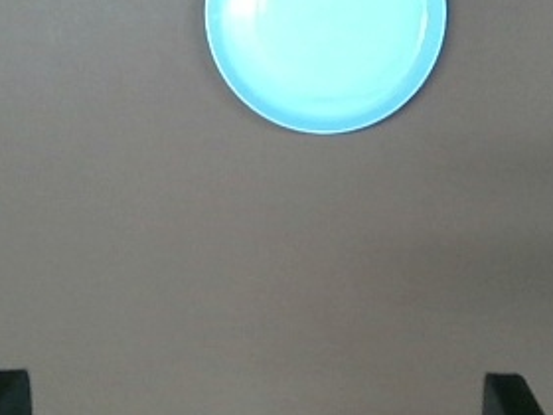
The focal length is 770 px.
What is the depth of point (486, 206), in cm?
61.6
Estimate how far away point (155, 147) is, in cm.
62.4
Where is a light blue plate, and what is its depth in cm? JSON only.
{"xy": [326, 0], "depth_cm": 60.0}
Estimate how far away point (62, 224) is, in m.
0.633
